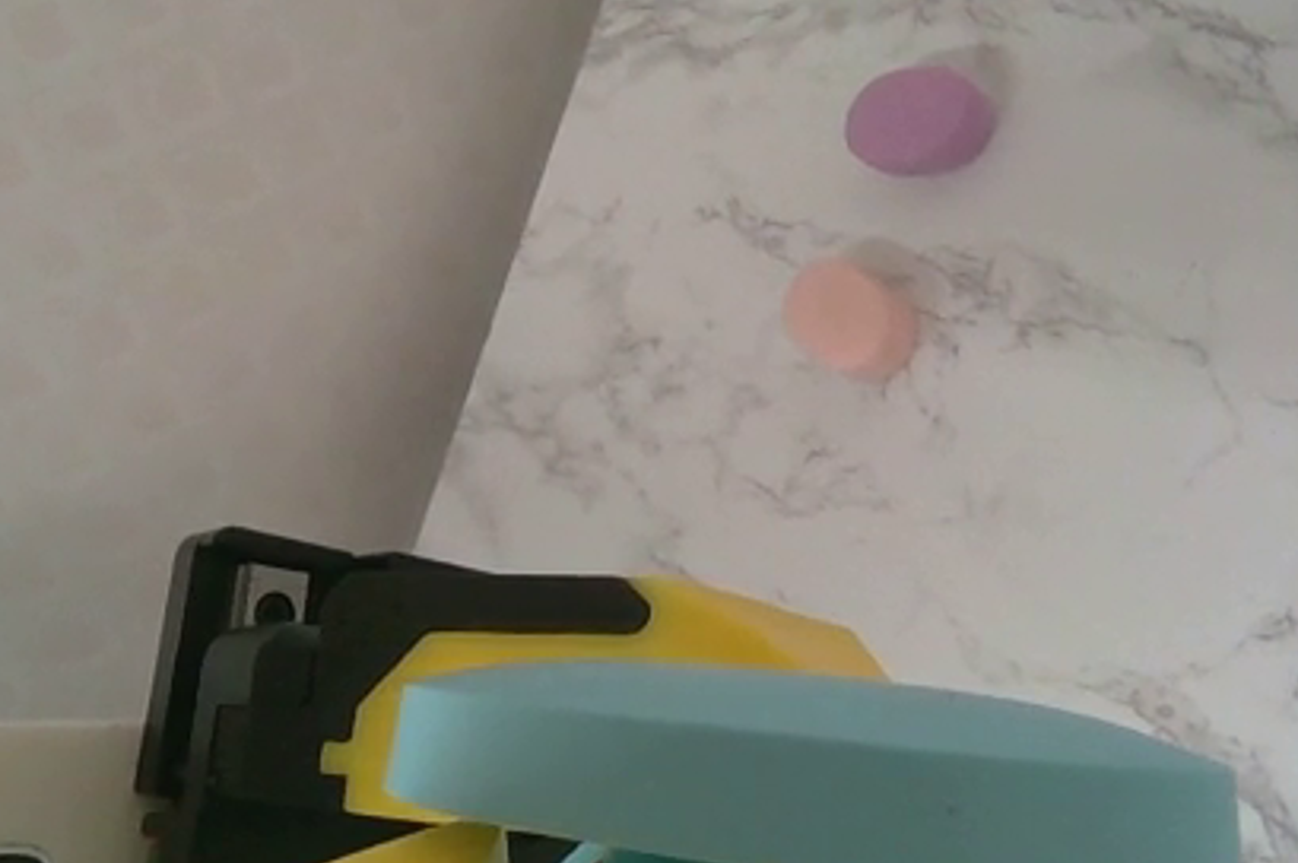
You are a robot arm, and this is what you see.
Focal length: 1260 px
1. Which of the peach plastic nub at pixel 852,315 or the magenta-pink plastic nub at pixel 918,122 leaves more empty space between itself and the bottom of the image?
the magenta-pink plastic nub
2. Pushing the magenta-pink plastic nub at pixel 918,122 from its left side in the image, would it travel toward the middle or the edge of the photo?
the edge
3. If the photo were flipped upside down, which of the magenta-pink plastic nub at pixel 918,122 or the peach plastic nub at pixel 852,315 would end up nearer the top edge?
the peach plastic nub
